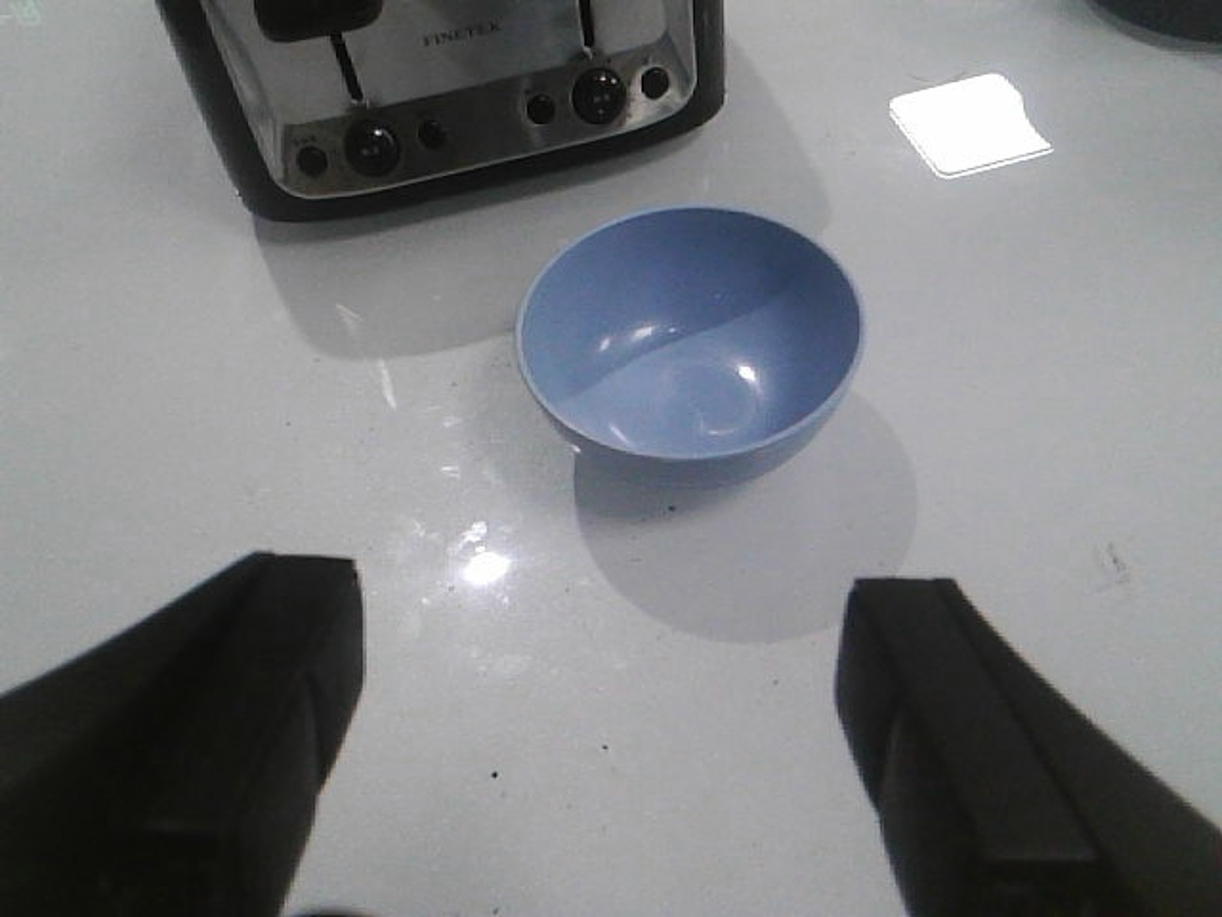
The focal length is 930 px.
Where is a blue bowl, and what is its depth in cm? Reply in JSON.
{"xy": [690, 335], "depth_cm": 42.3}
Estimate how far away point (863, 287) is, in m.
0.44
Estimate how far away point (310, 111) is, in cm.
44.8
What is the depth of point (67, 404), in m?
0.45
